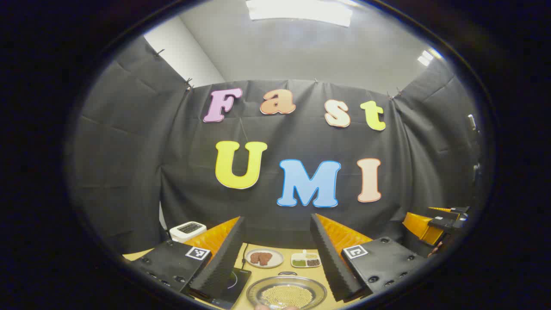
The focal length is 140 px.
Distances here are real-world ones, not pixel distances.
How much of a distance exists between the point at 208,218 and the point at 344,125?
1.138m

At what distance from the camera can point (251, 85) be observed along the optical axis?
92.2 cm

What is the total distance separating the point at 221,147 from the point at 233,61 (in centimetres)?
195.9

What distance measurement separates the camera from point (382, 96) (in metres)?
0.776

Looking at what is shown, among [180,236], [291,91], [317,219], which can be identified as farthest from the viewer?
[291,91]

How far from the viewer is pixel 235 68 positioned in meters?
1.829

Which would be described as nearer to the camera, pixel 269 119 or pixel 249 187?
pixel 249 187

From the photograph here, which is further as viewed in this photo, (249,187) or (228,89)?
(228,89)

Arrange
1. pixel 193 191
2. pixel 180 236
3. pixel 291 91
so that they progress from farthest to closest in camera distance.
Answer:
pixel 291 91
pixel 193 191
pixel 180 236

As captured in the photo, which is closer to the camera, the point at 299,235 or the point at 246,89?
the point at 299,235

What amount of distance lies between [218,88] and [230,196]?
3.147 feet

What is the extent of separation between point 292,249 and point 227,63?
2.828 meters

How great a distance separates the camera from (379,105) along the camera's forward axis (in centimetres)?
76.6

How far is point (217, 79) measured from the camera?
188.9 cm

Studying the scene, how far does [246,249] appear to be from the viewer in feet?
2.091

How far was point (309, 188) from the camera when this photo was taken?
2.415ft

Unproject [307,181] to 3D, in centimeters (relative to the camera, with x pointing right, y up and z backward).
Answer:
(18.0, -15.8, -74.5)

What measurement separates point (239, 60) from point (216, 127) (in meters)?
1.754

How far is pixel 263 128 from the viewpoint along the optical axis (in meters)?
0.827

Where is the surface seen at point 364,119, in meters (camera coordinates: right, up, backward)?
(0.620, 0.297, -0.771)

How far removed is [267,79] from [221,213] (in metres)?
1.157

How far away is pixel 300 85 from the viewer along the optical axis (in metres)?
0.875

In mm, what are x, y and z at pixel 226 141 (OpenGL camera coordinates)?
(-311, 105, -819)
